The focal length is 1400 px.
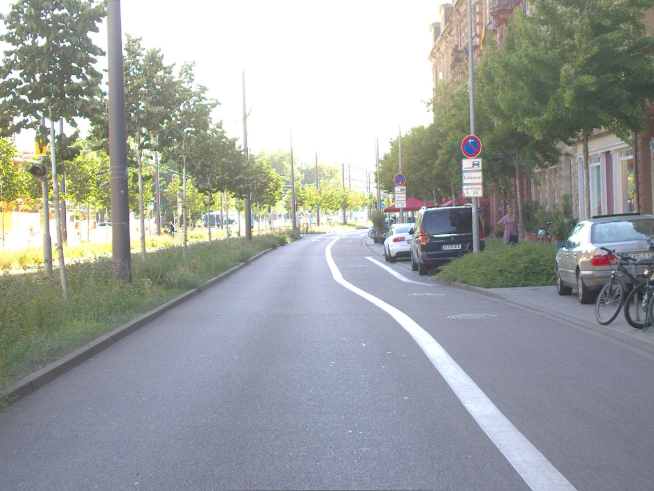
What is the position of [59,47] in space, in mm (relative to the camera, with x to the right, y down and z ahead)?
(-4050, -2982, 21204)

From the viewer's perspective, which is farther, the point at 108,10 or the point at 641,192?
the point at 641,192

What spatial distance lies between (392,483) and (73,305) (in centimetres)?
1210

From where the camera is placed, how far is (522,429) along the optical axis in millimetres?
10488

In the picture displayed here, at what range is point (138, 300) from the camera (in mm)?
22944

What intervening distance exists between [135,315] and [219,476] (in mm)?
13626

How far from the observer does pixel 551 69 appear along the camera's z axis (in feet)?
101

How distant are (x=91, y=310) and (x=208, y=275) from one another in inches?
656

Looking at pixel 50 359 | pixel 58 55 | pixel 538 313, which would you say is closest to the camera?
pixel 50 359

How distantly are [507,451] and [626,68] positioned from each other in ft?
75.3

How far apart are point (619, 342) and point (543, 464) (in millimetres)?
8785

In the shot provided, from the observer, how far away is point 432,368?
14844mm

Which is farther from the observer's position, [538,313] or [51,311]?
[538,313]

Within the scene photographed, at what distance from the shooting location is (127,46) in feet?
87.0

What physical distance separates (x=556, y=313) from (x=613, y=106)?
9798mm

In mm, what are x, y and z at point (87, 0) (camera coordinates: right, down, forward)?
(-3639, -3697, 21249)

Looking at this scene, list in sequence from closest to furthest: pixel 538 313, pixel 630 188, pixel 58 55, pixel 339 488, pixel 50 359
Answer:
pixel 339 488, pixel 50 359, pixel 58 55, pixel 538 313, pixel 630 188

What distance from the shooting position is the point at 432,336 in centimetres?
1878

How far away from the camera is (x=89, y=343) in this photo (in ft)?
52.9

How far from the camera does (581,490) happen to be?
8114 mm

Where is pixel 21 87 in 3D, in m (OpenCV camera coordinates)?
(-4.75, -2.43, 21.76)

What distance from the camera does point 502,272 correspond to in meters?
31.2

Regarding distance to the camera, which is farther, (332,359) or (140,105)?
(140,105)
